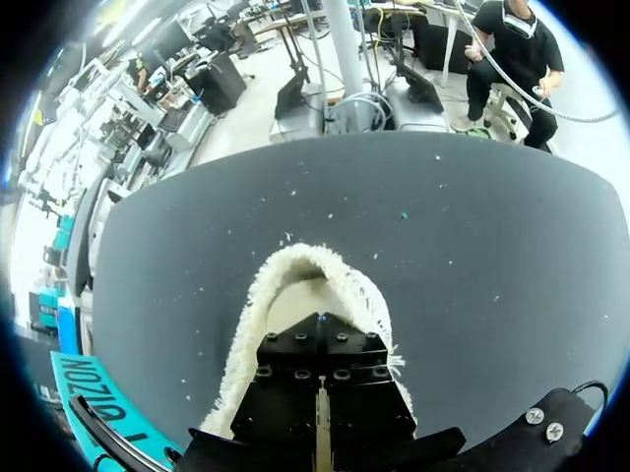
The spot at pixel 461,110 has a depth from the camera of 99.3 cm.
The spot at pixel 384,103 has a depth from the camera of 77.4 cm.
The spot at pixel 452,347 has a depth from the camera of 10.3 cm.
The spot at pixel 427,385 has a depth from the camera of 9.9 cm.
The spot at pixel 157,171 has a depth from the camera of 151.4 cm.
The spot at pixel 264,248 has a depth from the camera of 15.7 cm.
